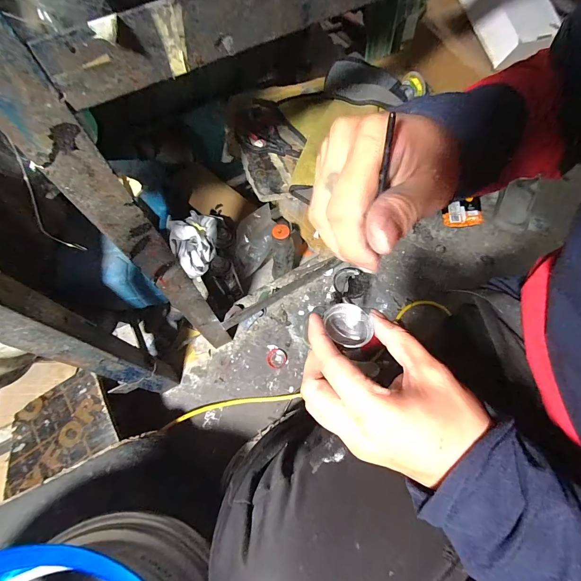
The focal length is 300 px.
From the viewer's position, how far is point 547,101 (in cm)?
25.2

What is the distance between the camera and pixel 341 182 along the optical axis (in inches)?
6.09

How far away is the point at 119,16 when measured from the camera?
19.7 cm

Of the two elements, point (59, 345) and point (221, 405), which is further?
point (221, 405)

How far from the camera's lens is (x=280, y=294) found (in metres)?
0.711

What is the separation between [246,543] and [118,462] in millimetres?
425

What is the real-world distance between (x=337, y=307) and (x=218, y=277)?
466 mm

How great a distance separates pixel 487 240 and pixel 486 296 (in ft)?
2.115

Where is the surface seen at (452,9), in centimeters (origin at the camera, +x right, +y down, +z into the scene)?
(30.0, -52.0, 56.3)

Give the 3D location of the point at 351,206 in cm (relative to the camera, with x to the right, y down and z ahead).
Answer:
(3.1, -4.2, 15.2)

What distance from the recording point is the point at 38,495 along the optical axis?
19.41 inches

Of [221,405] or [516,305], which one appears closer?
[516,305]

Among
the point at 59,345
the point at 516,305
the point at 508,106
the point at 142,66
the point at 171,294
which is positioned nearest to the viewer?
the point at 142,66

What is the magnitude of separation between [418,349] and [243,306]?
1.785 ft

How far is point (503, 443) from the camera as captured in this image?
0.177 meters

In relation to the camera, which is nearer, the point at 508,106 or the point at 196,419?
the point at 508,106

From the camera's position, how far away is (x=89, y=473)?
502mm

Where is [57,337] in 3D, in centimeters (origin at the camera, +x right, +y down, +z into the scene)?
(-28.6, 5.8, 37.4)

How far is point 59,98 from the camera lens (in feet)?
0.700

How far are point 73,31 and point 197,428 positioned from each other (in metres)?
0.702

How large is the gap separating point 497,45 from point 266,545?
779 mm

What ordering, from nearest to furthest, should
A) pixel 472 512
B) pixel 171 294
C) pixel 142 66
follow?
1. pixel 472 512
2. pixel 142 66
3. pixel 171 294

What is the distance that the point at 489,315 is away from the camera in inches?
13.78
